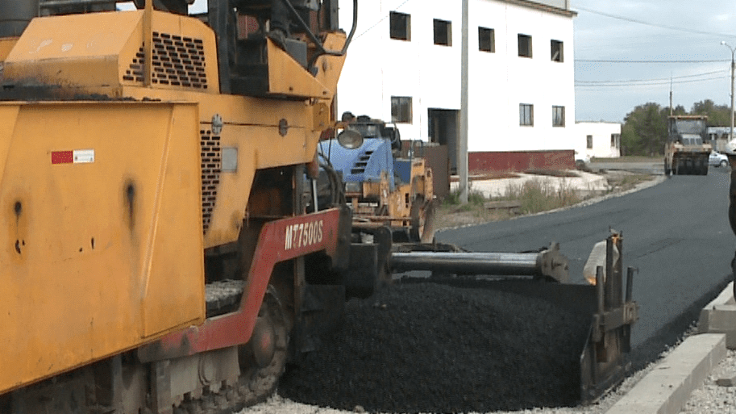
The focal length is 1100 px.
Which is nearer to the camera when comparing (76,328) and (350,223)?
(76,328)

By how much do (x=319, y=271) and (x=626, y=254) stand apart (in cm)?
902

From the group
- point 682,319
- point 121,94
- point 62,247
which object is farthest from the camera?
point 682,319

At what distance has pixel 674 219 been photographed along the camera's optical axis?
21.5 metres

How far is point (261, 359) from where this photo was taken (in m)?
5.99

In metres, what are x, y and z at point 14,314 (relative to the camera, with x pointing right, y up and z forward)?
(-1.14, -0.35, 3.45)

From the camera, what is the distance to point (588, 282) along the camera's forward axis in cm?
779

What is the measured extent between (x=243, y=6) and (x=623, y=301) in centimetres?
310

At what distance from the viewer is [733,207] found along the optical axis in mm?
9468

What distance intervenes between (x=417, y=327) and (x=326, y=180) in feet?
3.76

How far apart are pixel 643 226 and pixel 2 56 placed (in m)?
16.8

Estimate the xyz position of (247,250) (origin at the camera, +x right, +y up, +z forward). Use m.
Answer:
(-0.66, -0.24, 5.95)

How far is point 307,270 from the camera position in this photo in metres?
6.87

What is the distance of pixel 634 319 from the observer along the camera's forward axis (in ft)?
23.8

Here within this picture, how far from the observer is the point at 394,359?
6.52 metres

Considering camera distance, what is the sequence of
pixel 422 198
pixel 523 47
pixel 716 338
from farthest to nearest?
1. pixel 523 47
2. pixel 422 198
3. pixel 716 338

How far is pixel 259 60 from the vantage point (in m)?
5.46

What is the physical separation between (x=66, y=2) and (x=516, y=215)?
1966cm

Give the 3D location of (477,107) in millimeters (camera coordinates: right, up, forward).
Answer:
(3899, 3574, 40675)

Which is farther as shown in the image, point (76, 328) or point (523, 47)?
point (523, 47)

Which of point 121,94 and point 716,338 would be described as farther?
point 716,338

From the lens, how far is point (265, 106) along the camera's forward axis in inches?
227

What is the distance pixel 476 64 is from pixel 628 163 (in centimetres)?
3243
